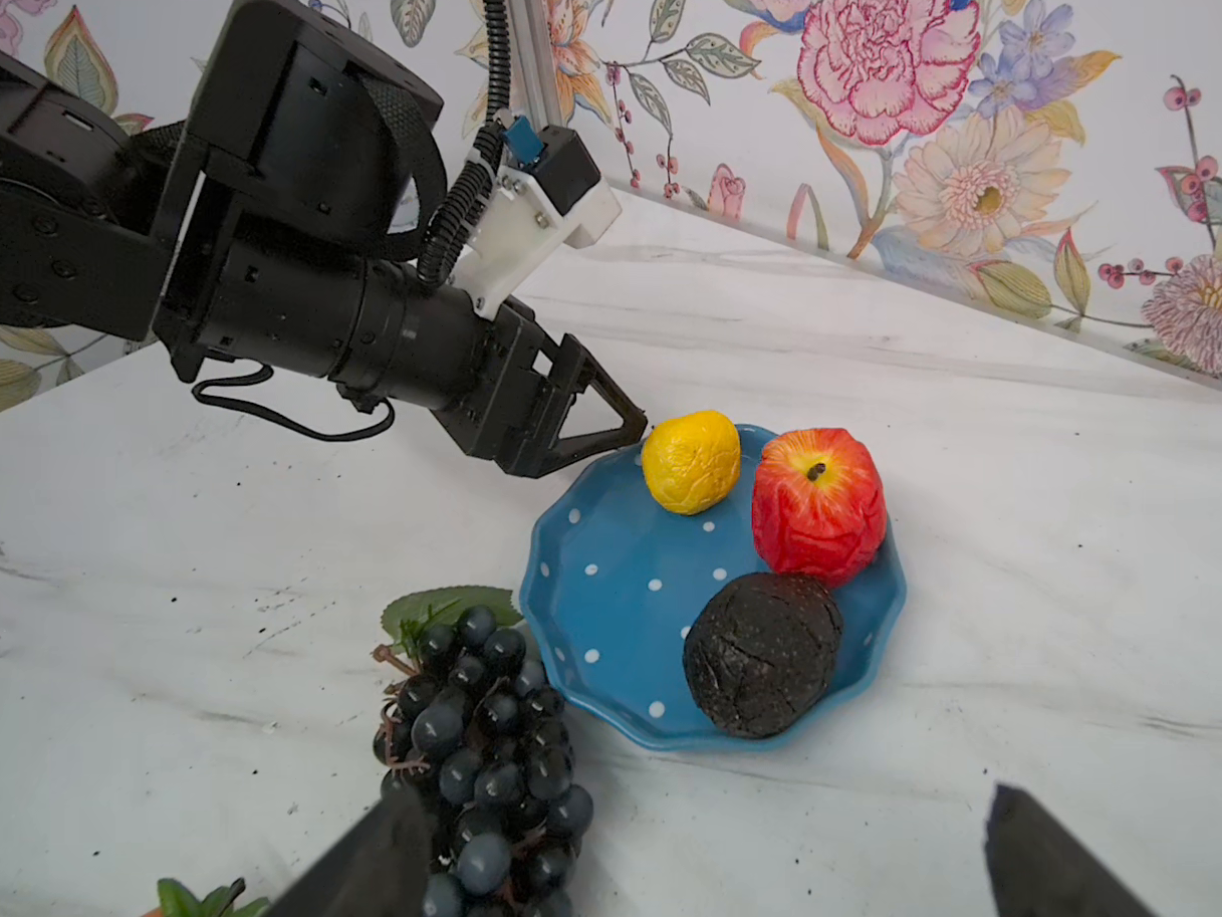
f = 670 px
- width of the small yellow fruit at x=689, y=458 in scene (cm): 5.4
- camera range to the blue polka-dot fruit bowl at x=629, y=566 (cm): 37.2
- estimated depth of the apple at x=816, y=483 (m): 0.317
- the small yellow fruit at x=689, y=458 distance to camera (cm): 36.6
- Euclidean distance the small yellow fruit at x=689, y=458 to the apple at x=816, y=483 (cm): 7.9
